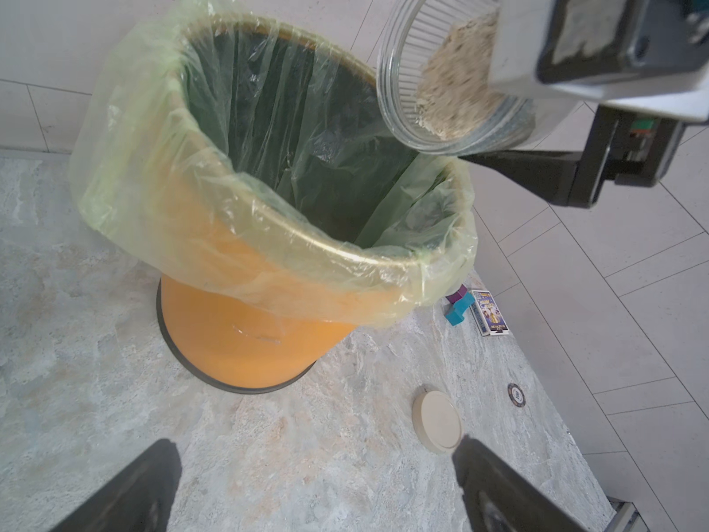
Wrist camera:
How far away from the viewer does the teal block sit (metres)? Digits only. -> 0.591
The point at 310,18 and the point at 235,141: distance (metres)? Digits only. -> 0.235
Does the point at 35,292 or the thin liner at 126,151 sit farther from the camera? -> point at 35,292
Range to the point at 399,273 (metres)? Digits only. -> 0.166
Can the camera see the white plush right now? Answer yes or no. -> no
